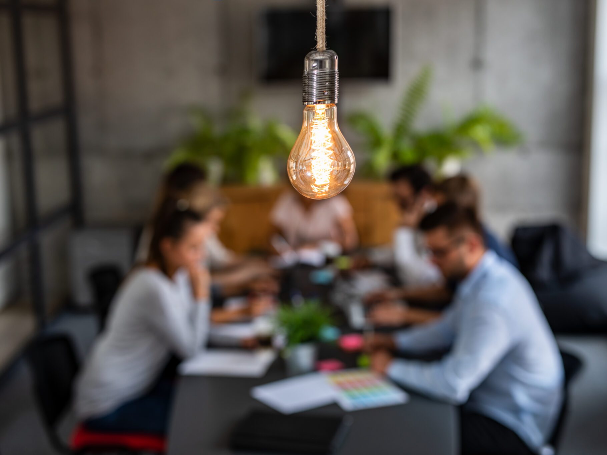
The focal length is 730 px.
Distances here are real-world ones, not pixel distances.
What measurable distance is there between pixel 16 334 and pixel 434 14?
4.78 metres

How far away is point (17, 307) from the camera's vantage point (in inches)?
233

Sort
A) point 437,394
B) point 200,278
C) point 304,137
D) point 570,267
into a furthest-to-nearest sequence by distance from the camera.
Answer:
point 570,267
point 200,278
point 437,394
point 304,137

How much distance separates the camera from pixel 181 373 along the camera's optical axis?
324cm

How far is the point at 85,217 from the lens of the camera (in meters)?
7.44

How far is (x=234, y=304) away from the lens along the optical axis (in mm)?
4126

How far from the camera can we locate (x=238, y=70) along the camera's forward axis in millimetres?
7281

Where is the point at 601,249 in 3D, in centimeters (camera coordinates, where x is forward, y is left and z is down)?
(646, -264, 19)

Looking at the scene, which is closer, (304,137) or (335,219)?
(304,137)

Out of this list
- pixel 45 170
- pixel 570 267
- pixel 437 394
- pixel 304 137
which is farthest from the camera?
pixel 45 170

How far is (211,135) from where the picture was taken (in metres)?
7.04

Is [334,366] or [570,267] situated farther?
[570,267]

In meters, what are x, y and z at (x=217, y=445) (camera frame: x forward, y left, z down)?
(2.65, 0.31, 0.79)

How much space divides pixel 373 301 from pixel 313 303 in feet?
2.69

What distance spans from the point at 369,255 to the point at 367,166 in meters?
2.20

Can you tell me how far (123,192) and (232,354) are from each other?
4380mm

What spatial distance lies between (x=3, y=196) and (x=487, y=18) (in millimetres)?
4712

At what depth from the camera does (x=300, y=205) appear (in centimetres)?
564

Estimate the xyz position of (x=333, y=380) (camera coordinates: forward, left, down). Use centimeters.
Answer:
(310, -13, 65)

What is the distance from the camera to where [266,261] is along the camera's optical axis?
496cm

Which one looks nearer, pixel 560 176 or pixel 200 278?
pixel 200 278

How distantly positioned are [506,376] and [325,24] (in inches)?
83.0

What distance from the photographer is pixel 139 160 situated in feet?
24.4
